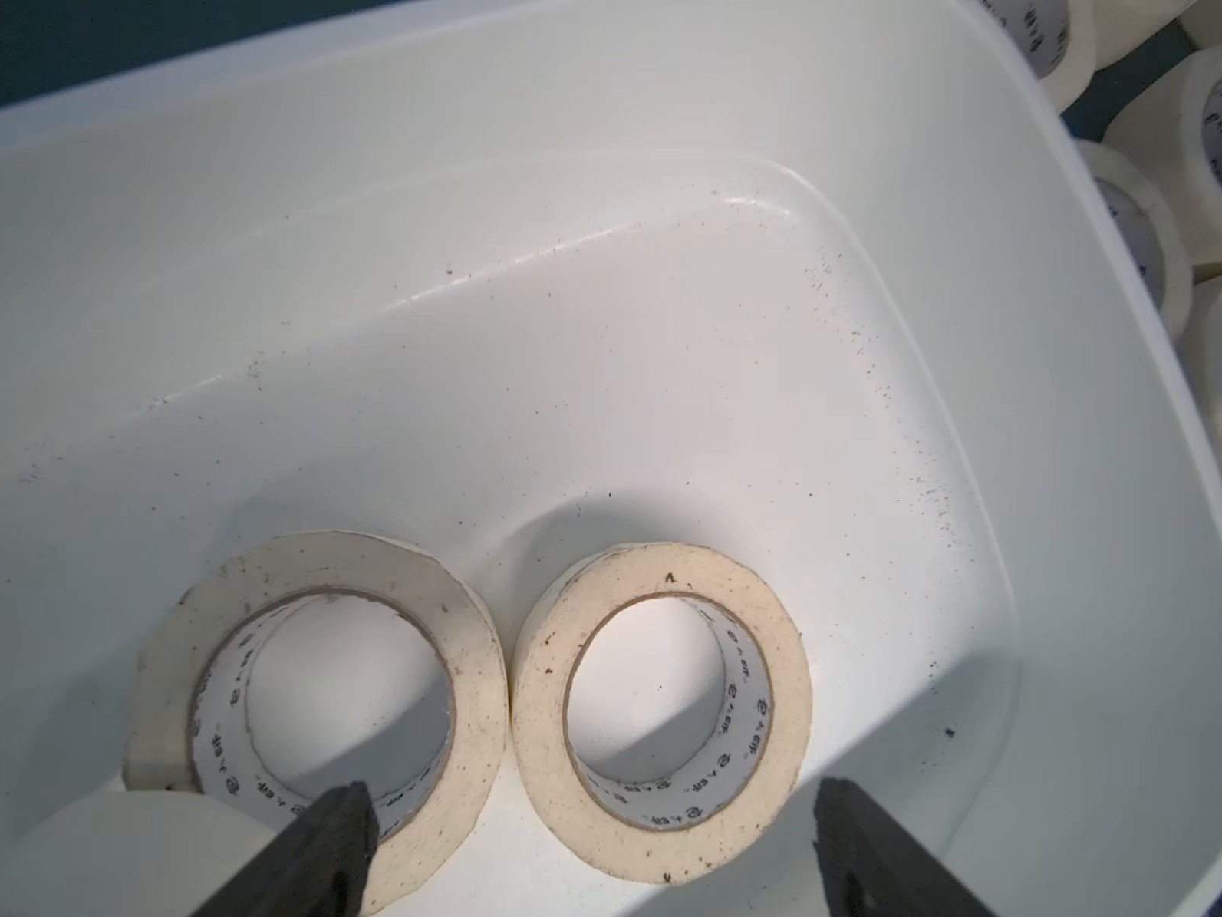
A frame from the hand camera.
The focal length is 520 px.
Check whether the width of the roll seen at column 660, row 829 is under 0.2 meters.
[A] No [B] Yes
B
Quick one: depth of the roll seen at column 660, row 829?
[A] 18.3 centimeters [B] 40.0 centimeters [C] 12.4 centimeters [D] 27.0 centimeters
A
